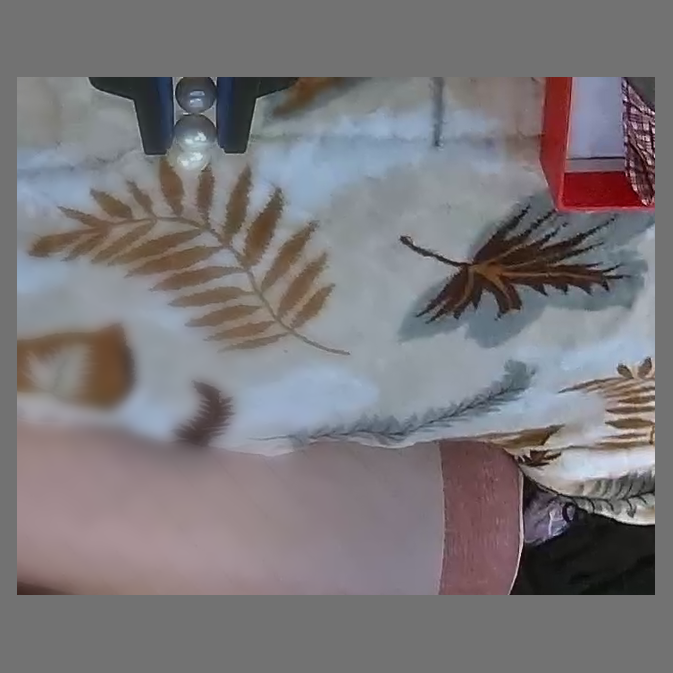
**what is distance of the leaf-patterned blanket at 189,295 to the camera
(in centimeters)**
30.1 centimeters

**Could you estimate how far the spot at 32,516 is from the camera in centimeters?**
47.2 centimeters

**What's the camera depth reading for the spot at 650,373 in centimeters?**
38.2 centimeters

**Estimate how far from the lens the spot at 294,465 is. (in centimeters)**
51.4 centimeters

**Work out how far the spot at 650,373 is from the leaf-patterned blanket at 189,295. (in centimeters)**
34.7 centimeters

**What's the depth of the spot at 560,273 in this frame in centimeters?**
28.9 centimeters

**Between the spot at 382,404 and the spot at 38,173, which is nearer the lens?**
the spot at 38,173

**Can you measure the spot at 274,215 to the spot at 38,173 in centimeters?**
11.5 centimeters

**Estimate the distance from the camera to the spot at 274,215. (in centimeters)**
25.2 centimeters

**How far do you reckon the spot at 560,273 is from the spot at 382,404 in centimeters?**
17.8 centimeters

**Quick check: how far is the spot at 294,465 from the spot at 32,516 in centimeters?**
26.9 centimeters

